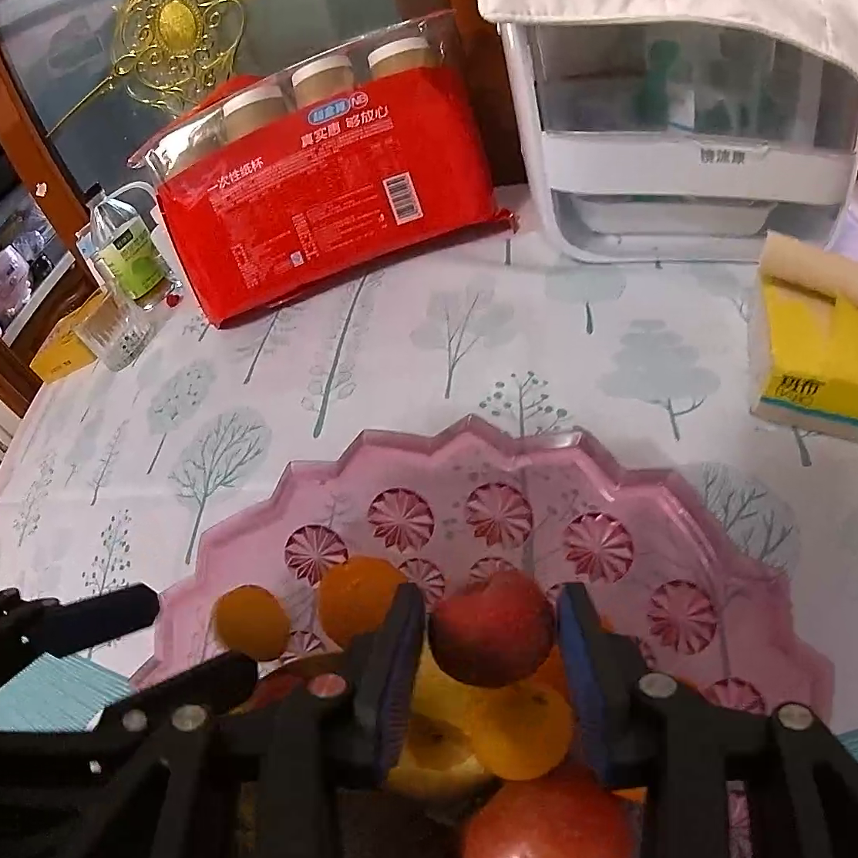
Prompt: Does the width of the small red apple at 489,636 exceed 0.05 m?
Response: nope

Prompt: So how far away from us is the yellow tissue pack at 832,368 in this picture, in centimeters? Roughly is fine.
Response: 19 cm

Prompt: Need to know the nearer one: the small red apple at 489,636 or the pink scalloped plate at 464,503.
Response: the small red apple

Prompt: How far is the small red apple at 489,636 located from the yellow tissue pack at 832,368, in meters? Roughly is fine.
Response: 0.22 m

